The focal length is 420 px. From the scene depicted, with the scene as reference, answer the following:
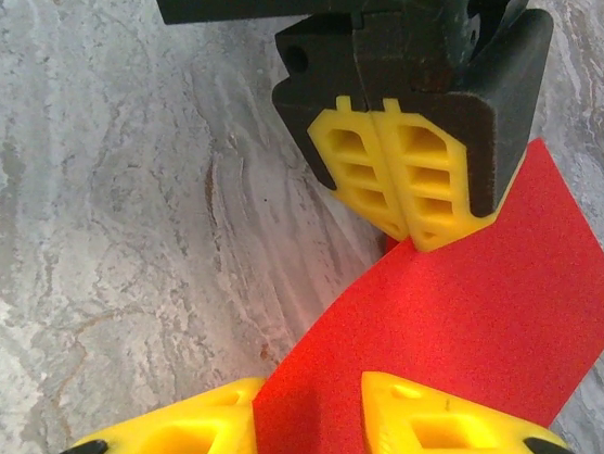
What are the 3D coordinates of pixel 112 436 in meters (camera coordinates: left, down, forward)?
(0.030, 0.033, 0.067)

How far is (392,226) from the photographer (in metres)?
0.13

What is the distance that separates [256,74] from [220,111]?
2.6 centimetres

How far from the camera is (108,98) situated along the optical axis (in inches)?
5.61

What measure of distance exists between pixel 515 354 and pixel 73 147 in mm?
171

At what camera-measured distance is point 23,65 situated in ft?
0.44

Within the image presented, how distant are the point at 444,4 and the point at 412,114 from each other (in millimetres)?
22

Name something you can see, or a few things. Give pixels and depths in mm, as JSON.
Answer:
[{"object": "red paper", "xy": [473, 300], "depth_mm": 154}]

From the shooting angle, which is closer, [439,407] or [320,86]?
[439,407]

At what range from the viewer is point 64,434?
0.10 metres

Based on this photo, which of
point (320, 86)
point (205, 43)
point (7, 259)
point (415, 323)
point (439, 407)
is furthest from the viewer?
point (205, 43)

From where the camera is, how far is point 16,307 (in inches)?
4.32

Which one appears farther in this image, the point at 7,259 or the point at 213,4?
the point at 7,259

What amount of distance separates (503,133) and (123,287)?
0.11m

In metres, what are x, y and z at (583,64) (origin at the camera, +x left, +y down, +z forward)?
(-0.204, -0.118, 0.302)

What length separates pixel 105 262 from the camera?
0.403ft

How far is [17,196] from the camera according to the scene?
0.12 meters

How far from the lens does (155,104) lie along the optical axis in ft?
0.49
